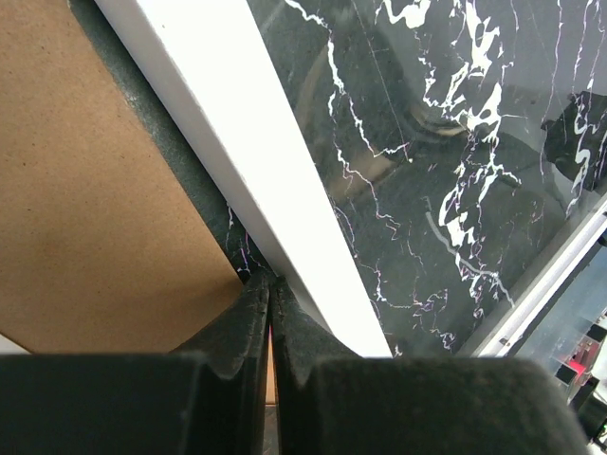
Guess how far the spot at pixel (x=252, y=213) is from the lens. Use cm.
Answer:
11.4
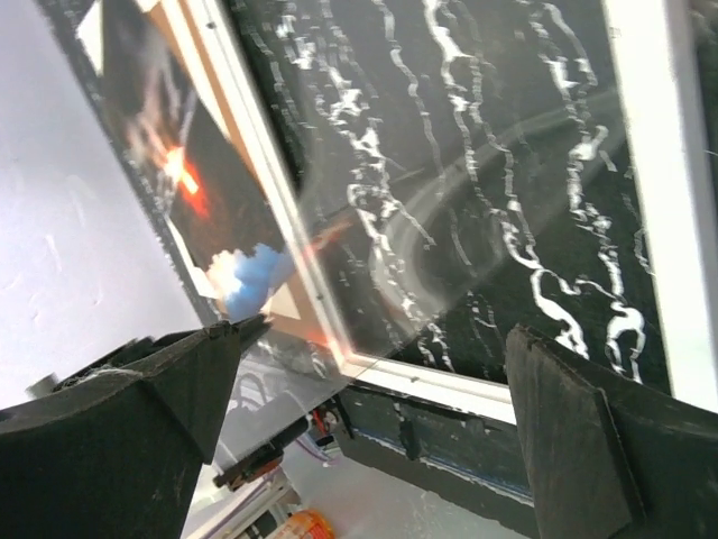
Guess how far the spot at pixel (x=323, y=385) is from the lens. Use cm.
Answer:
61.6
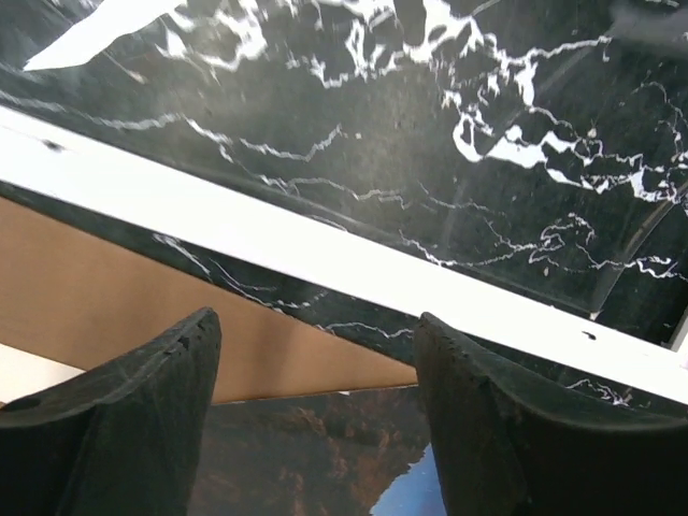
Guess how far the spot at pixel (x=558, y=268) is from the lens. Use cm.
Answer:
24.8
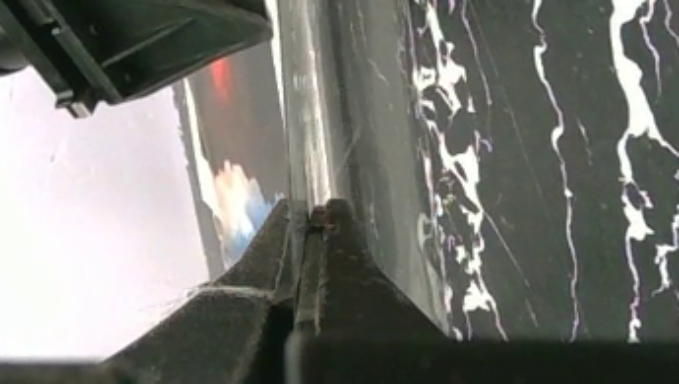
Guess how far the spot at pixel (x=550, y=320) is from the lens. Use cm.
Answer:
27.4
